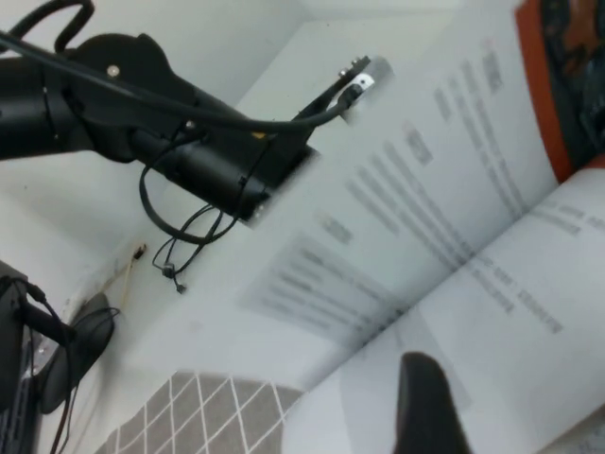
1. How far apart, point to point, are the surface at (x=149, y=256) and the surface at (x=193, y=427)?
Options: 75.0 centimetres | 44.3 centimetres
44.3 centimetres
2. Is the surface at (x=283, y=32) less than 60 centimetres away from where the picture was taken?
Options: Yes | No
No
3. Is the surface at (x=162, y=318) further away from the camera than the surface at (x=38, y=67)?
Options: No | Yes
Yes
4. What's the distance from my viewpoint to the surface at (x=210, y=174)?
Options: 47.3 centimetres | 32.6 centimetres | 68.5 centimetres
32.6 centimetres
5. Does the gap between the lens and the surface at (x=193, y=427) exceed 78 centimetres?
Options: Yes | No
No
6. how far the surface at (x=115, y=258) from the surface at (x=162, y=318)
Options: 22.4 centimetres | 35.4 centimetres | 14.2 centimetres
35.4 centimetres
